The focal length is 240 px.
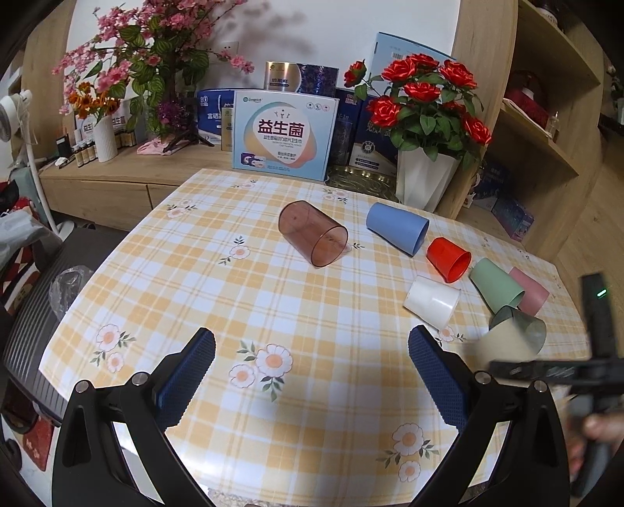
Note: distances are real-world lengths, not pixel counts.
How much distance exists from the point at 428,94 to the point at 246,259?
1.418 feet

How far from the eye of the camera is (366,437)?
0.608ft

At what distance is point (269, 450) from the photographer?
0.547 feet

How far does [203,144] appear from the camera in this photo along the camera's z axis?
79.6 centimetres

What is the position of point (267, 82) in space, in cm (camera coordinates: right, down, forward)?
(-12.7, -52.1, 56.1)

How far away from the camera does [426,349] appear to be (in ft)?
0.299

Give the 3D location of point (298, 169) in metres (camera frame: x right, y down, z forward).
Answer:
(-0.033, -0.247, 0.631)

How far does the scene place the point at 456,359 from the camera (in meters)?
0.077

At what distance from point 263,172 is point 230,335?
0.518m

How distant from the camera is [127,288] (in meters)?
0.264

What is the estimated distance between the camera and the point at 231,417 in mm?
185

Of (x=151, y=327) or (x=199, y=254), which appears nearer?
(x=151, y=327)

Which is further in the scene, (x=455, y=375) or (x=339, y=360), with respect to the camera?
(x=339, y=360)

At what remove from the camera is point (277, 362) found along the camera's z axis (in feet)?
0.783

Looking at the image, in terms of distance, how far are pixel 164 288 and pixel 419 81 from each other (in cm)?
57.4

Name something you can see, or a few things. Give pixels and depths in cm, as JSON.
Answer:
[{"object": "checked tablecloth", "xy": [234, 312], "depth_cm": 27.5}, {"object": "rose vase", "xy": [425, 179], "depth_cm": 51.9}]

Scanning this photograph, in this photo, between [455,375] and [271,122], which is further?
[271,122]

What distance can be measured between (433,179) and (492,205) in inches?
20.11
